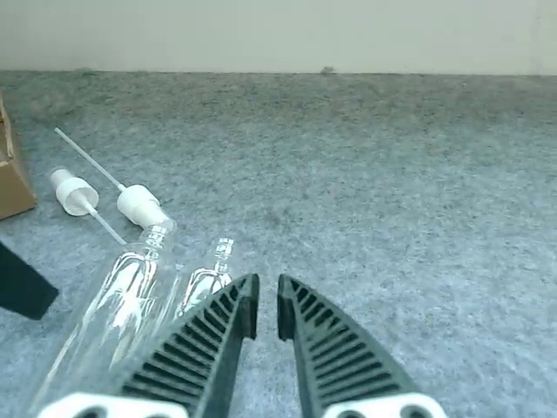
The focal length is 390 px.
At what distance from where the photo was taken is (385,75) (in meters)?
0.410

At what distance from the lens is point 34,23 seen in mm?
408

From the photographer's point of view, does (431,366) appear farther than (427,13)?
No

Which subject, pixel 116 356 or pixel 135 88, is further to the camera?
pixel 135 88

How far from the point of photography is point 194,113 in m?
0.369

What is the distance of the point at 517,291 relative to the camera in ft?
0.730

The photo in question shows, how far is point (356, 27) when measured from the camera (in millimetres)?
390

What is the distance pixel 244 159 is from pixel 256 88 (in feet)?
0.383

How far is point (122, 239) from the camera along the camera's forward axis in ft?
0.845

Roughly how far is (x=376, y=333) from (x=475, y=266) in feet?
0.257

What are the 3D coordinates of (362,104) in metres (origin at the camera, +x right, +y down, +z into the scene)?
(0.070, -0.100, 0.371)

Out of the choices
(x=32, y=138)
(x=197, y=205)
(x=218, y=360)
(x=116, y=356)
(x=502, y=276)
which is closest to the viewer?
(x=218, y=360)

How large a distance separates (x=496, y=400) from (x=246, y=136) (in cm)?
25.6

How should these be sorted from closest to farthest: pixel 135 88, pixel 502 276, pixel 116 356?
pixel 116 356
pixel 502 276
pixel 135 88

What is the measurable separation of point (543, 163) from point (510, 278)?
126 mm

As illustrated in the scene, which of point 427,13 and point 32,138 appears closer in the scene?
point 32,138

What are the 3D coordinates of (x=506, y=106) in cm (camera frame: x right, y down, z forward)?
(20.1, -9.4, 36.2)

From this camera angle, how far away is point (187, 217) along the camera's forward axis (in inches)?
10.67

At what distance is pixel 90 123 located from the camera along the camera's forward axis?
1.186ft

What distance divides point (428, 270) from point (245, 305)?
0.498ft

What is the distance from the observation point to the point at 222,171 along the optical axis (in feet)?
1.006

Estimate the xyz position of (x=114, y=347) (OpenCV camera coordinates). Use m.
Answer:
(-0.086, 0.069, 0.196)

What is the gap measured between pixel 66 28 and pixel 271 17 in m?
0.217
